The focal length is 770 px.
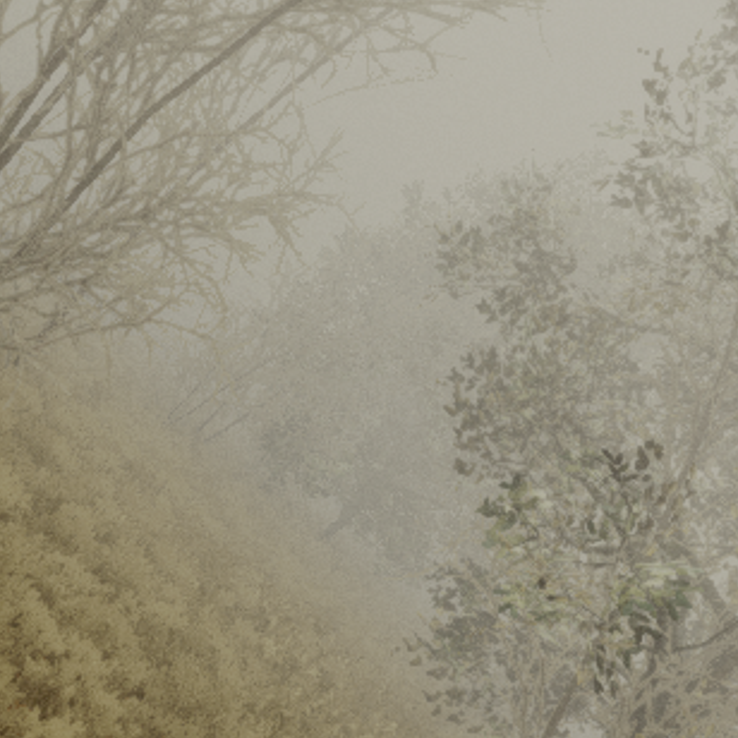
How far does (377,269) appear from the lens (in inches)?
1045

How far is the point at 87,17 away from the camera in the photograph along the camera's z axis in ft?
25.7

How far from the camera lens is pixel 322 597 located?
60.8 ft

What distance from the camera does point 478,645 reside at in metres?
14.9

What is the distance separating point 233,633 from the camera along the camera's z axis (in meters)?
11.8

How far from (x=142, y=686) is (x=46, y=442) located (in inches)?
173

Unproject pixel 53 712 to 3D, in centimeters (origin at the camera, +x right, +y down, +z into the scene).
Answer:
(-264, 284, 611)

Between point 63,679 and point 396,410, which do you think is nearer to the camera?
point 63,679

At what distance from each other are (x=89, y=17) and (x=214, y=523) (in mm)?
10711

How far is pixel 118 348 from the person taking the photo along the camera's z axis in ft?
96.2

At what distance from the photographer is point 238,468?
2660 cm

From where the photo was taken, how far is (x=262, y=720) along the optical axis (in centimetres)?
816

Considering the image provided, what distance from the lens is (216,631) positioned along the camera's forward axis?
9.61m

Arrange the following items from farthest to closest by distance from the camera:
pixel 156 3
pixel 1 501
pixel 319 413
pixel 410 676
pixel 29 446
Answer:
pixel 319 413 > pixel 410 676 > pixel 29 446 > pixel 156 3 > pixel 1 501

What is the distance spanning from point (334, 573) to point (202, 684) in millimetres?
17408

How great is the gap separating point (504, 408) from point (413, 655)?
14.3 metres

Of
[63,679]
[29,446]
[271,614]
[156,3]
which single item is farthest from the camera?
[271,614]

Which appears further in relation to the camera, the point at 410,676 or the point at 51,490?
the point at 410,676

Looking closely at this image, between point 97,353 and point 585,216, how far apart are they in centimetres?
1686

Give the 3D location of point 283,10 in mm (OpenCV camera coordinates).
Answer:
(-1112, -4480, 9372)

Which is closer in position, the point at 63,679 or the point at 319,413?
the point at 63,679

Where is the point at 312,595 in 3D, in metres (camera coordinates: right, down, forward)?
(-1.44, 5.23, 17.95)

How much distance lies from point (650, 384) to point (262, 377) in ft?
40.6
